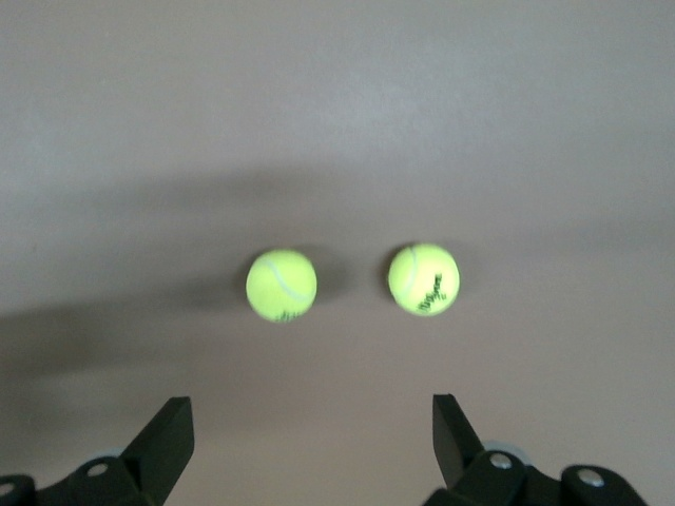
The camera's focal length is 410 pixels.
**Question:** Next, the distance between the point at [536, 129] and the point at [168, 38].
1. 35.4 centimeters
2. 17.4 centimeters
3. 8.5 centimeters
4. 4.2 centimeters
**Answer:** 1

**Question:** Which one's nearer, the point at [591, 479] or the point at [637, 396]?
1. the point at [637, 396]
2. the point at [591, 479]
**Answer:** 2

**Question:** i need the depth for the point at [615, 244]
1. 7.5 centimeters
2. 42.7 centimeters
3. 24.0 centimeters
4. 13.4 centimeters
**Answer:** 2

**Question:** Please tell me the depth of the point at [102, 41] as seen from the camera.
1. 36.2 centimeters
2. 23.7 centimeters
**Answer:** 1

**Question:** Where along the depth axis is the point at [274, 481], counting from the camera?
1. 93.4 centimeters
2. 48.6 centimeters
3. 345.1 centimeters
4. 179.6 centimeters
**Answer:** 2

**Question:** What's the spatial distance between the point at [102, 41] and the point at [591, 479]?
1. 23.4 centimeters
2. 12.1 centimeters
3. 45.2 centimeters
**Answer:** 3

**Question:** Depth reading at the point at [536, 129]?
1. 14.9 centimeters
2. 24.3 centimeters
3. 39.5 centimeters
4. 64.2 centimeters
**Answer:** 3

